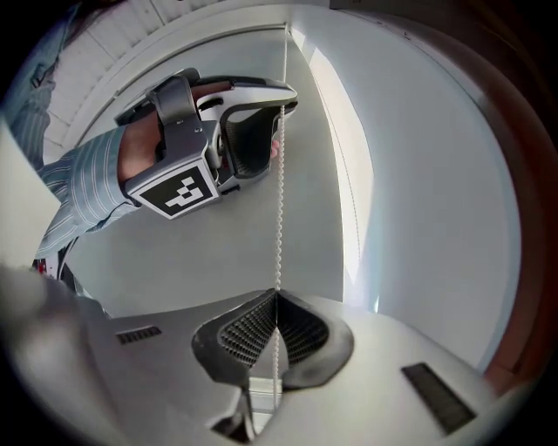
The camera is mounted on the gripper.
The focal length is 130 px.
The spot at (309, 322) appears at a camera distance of 6.8 cm.
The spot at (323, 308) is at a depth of 7.2 cm.
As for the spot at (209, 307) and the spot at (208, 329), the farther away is the spot at (209, 307).
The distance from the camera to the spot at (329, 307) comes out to 7.4 cm.
